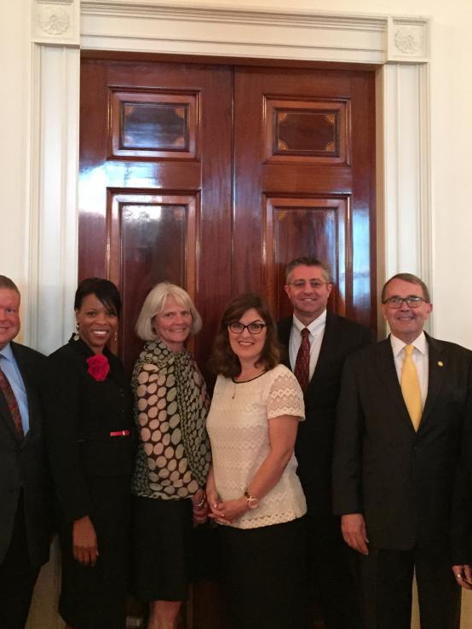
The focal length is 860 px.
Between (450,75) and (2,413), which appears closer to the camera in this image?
(2,413)

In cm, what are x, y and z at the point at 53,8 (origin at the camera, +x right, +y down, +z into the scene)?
(-74, -124, 339)

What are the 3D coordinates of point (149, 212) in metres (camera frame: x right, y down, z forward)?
(-0.37, -0.44, 3.66)

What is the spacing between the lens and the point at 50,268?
345cm

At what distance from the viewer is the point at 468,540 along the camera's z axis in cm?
290

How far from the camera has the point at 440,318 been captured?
12.2 ft

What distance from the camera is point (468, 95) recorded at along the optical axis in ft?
12.3

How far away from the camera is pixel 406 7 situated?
3680mm

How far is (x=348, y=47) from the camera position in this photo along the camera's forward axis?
3.66 m

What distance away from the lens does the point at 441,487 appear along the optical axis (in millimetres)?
3037

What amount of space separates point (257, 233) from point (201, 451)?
103cm

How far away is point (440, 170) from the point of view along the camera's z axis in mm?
3727

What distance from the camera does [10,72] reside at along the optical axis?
3403 millimetres

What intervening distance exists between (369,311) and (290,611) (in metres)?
1.34

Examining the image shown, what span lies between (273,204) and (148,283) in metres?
0.65

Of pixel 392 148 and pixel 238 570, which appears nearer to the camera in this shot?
pixel 238 570

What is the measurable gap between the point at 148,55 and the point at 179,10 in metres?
0.23

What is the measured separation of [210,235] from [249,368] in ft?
2.66

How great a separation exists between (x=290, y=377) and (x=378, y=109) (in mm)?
1425

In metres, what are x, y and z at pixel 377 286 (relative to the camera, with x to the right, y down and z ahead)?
(0.63, -0.12, 3.81)

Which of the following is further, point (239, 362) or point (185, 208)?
point (185, 208)
